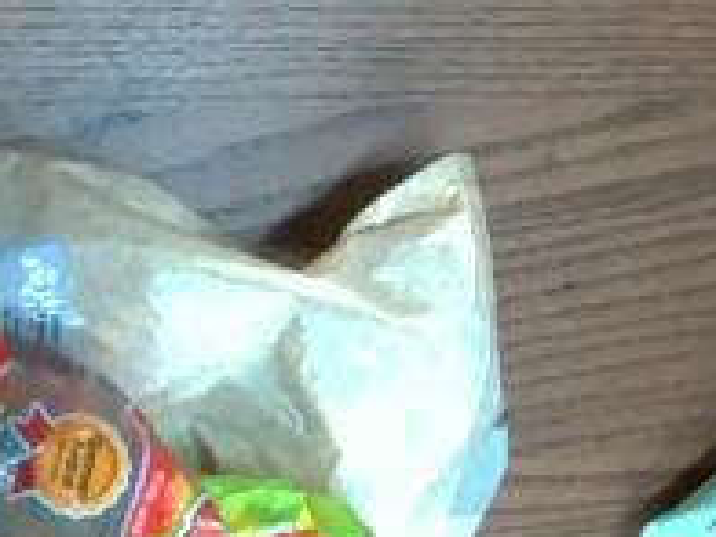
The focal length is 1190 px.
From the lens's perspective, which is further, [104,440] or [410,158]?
[410,158]

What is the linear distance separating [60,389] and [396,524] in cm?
11.0

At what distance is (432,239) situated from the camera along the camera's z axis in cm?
33.7

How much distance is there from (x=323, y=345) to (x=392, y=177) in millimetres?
77

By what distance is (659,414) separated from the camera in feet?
1.416

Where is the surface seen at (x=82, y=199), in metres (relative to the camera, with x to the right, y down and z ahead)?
(-0.075, -0.019, 0.317)

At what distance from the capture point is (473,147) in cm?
39.6

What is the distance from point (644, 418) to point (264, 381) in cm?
15.7

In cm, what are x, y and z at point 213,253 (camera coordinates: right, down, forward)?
(-4.0, -0.4, 32.0)

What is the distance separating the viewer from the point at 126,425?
0.308m

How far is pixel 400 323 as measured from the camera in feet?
1.101

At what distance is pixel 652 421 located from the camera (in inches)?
16.98

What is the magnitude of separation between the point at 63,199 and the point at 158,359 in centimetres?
5.1

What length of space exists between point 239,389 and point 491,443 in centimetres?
8.1

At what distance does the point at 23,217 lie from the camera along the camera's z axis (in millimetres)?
314

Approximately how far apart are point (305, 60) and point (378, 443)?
121 mm

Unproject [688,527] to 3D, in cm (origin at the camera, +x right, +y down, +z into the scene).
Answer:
(11.1, 8.8, 42.4)

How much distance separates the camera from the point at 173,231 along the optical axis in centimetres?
31.9

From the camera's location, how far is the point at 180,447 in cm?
33.9
